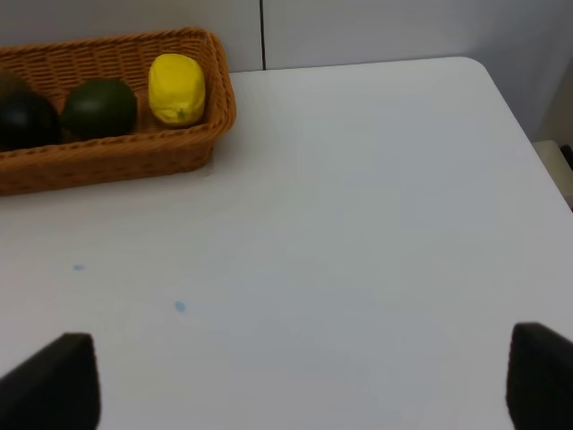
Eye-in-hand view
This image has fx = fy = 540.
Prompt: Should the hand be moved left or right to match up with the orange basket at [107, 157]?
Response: left

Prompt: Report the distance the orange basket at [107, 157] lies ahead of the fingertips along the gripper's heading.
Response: 14.6 in

